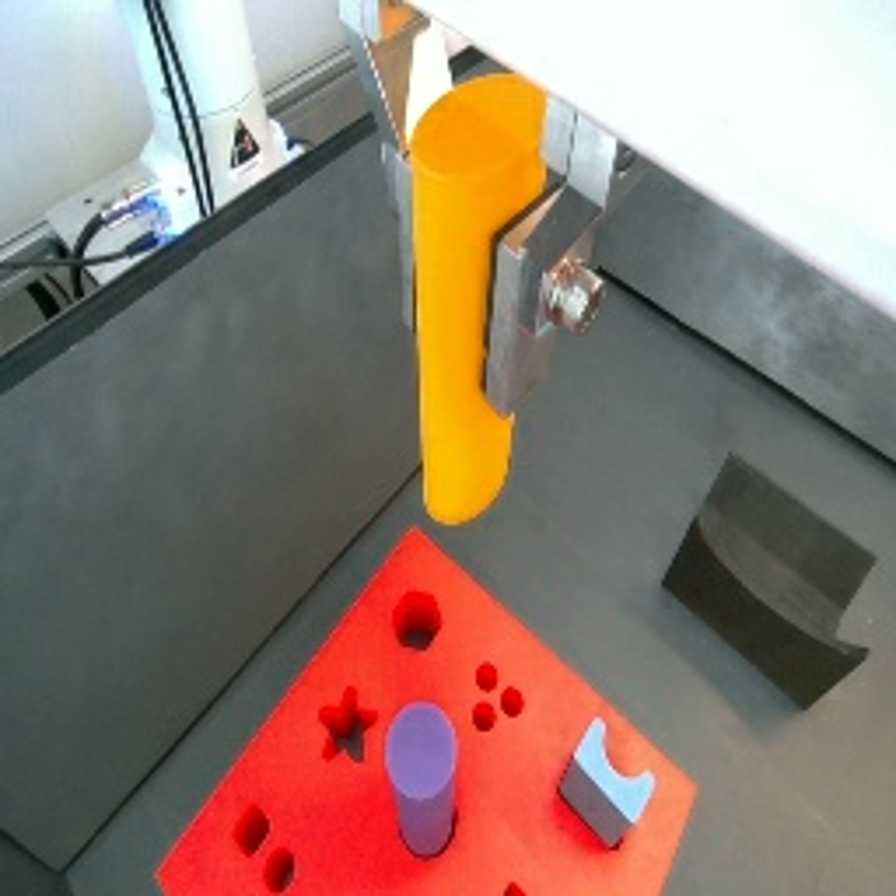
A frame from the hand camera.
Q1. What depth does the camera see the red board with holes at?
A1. 33.0 cm.

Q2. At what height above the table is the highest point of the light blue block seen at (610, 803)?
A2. 10.1 cm.

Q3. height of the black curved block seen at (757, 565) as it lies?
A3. 6.6 cm.

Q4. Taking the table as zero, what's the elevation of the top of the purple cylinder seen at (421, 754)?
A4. 15.0 cm.

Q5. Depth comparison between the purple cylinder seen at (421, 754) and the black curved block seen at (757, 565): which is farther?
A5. The black curved block.

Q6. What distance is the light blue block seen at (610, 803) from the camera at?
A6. 28.7 cm.

